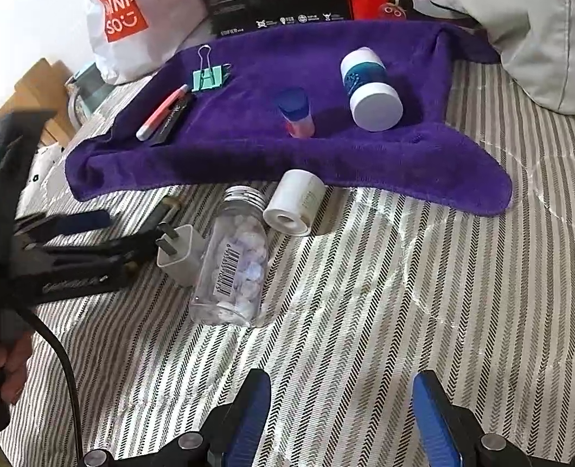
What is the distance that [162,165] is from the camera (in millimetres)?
259

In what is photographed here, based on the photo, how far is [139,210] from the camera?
28.0cm

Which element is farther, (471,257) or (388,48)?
(388,48)

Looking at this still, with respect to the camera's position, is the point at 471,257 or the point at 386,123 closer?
the point at 471,257

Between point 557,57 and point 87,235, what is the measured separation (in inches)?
17.20

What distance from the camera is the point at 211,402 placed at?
16.4 cm

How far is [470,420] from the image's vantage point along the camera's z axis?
72 millimetres

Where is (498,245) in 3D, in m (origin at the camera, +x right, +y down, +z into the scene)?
(0.118, 0.003, 0.162)

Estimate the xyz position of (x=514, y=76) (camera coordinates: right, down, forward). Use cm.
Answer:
(19.1, -15.4, 22.5)

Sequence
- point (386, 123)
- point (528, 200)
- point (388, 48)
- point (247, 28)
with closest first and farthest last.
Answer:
point (528, 200) → point (386, 123) → point (388, 48) → point (247, 28)

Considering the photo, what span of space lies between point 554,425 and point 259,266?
0.588 ft

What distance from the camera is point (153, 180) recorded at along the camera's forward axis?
0.913 ft

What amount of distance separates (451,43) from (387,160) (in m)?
0.19

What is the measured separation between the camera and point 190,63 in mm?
389

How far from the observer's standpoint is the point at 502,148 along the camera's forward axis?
0.20 m

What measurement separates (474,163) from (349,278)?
98 millimetres

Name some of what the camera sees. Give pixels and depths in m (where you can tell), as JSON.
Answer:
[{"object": "white plug adapter", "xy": [178, 253], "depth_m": 0.196}, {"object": "clear pill bottle", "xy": [232, 264]}]

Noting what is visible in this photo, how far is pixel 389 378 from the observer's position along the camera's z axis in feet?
0.47
